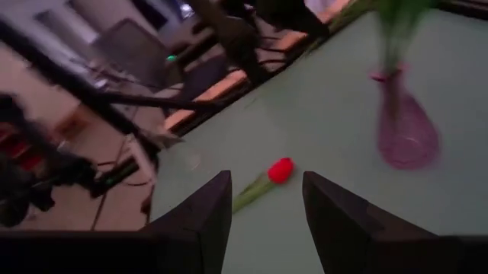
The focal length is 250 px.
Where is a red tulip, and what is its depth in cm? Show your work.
Pixel: (280, 171)
Opposite edges: (271, 181), (291, 160)
Size in the image = √((291 − 271)² + (181 − 160)²) = 29 px
Actual size ≈ 4.7 cm
Depth = focal length × actual size ÷ size in the image = 250 × 4.7 ÷ 29 = 40.5 cm
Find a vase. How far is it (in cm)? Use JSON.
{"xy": [409, 148], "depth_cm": 29.4}
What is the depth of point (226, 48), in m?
0.555
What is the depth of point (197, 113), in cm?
70.7
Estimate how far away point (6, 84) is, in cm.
395.4
